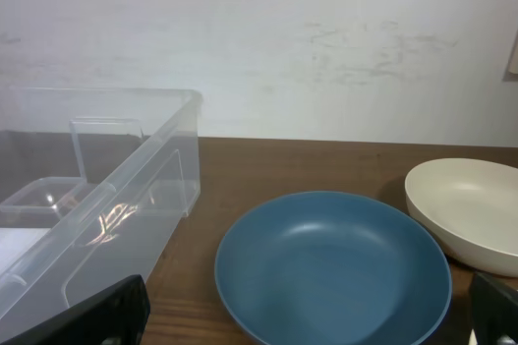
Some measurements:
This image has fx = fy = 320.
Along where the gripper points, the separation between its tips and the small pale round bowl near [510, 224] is 270mm.
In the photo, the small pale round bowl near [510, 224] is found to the right of the gripper.
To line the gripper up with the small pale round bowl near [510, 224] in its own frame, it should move 264mm to the right and 152mm down.
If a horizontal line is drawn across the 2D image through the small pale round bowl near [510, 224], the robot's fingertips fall below it.
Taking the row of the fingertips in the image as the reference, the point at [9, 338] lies below it.
